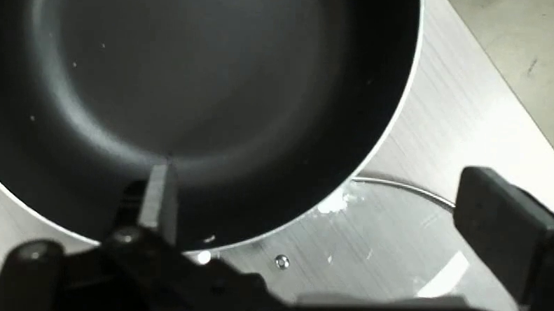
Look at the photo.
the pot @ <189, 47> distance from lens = 0.35 m
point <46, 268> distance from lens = 0.10 m
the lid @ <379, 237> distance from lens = 0.37 m
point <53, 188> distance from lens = 0.29 m
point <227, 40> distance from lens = 0.35 m
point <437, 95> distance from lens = 0.36 m
